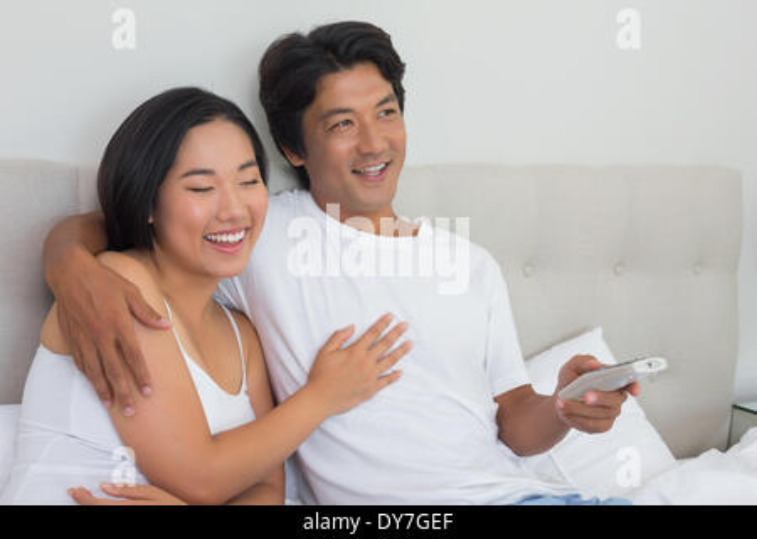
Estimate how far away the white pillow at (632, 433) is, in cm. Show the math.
Edge pixels: (546, 349), (628, 496)
Physical span ~ 33.4 cm
Span in pixels = sqrt((628 - 546)**2 + (496 - 349)**2) = 168 px
Focal length ~ 760 px
Depth = focal length * physical span / span in pixels = 760 * 33.4 / 168 = 151.1 cm
